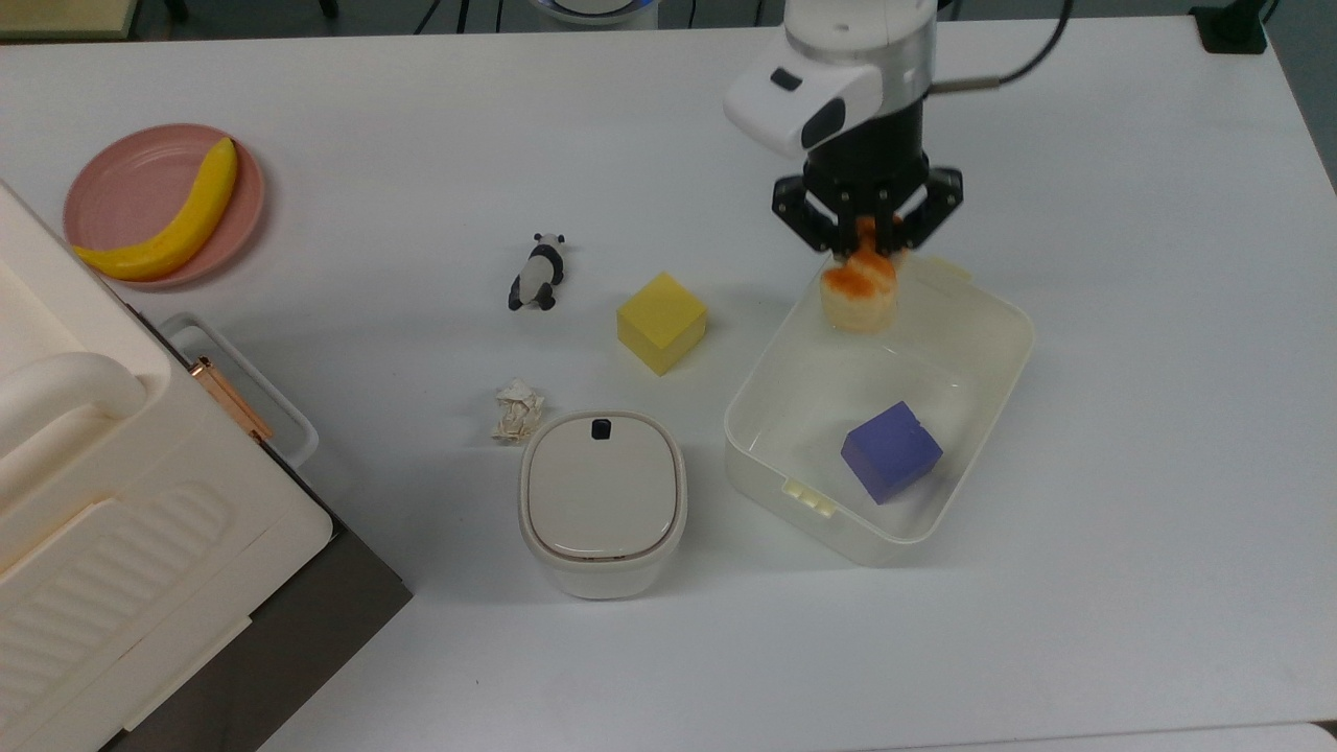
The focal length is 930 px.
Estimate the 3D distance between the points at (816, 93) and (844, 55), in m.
0.025
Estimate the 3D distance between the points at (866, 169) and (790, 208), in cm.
8.0
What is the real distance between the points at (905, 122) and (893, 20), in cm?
7.8
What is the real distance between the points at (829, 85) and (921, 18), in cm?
6.1
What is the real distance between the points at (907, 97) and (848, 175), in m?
0.066
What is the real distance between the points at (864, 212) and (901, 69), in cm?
13.7
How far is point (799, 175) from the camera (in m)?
0.657
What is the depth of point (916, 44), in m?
0.529
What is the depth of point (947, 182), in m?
0.635
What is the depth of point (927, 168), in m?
0.635
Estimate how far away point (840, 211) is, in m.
0.653
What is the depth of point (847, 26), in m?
0.513
